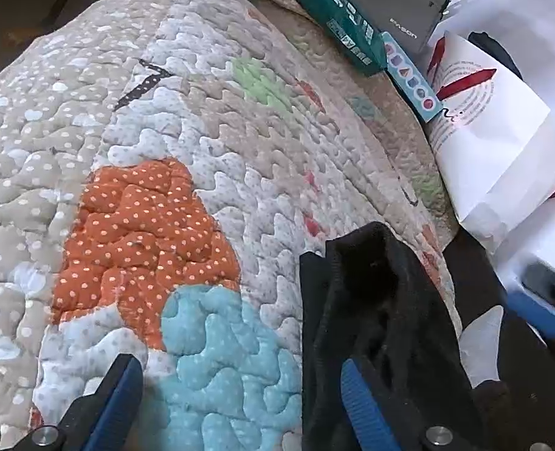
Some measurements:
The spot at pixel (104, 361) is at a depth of 10.8 centimeters.
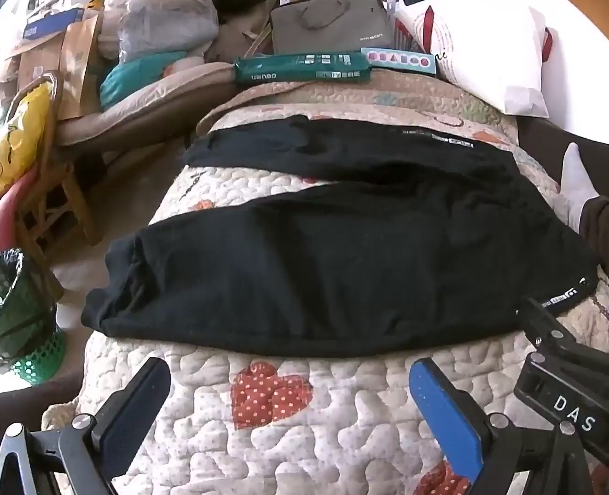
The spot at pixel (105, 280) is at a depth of 63.8 centimeters.
